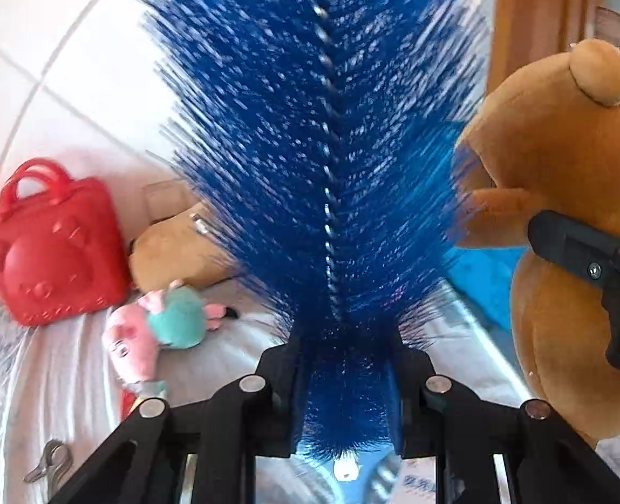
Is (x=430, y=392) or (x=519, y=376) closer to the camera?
(x=430, y=392)

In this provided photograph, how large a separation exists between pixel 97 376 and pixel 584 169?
608 mm

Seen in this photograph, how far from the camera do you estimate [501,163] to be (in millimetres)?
108

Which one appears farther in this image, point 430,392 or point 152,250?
point 152,250

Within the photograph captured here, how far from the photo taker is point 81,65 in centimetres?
41.3

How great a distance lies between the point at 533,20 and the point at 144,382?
116.5 centimetres

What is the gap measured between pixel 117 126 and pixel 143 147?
0.068 m

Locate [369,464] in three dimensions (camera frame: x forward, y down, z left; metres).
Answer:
(0.336, 0.257, -0.065)

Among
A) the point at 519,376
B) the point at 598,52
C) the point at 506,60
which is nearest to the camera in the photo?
the point at 598,52

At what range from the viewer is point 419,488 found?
293 mm

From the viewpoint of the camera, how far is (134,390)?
1.308 ft

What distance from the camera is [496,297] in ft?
1.516

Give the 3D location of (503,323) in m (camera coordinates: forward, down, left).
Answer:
(0.498, 0.130, -0.335)

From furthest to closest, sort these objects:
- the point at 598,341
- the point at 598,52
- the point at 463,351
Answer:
the point at 463,351
the point at 598,341
the point at 598,52

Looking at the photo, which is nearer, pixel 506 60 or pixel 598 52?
pixel 598 52

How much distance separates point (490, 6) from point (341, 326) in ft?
3.219

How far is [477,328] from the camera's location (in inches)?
20.15

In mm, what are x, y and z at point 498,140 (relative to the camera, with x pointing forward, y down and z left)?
(104, -42, -70)

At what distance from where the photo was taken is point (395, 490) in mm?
295

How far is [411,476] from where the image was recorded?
309 millimetres

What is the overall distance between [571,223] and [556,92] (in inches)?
1.83

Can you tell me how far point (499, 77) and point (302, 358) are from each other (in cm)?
87.0

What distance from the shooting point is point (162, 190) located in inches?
23.85
